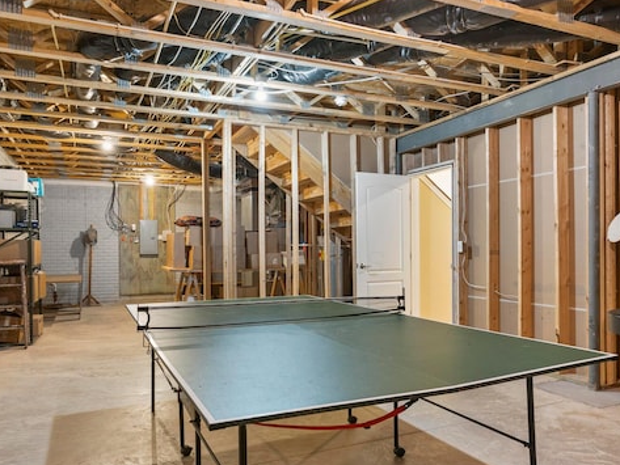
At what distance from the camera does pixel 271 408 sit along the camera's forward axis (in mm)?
1340

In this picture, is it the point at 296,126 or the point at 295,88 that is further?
the point at 296,126

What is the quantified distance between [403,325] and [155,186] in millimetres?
9492

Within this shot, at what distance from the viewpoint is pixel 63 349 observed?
5.76 metres

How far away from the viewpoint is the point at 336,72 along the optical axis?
4691 millimetres

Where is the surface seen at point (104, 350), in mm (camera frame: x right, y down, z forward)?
(-2473, 1419, 5682)

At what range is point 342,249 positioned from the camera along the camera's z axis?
7.89 m

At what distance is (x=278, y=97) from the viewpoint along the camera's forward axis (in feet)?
18.7

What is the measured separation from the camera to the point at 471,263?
564cm

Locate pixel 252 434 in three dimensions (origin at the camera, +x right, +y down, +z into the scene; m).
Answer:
(-0.38, 1.32, 3.07)

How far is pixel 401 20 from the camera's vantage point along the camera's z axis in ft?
11.1

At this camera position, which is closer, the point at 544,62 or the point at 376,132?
the point at 544,62

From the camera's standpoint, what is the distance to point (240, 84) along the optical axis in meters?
4.84

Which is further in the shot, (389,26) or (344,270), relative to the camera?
(344,270)

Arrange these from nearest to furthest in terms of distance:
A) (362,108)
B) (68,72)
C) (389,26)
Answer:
(389,26), (68,72), (362,108)

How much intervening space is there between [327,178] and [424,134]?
4.41 feet

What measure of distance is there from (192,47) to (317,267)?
493 centimetres

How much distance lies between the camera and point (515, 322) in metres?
5.05

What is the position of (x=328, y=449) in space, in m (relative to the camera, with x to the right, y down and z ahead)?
(0.11, 1.30, 2.81)

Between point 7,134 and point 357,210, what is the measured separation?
4825mm

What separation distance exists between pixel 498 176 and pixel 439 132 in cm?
98

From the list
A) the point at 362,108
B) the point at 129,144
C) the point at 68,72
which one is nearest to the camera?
the point at 68,72

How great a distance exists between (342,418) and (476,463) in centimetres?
105
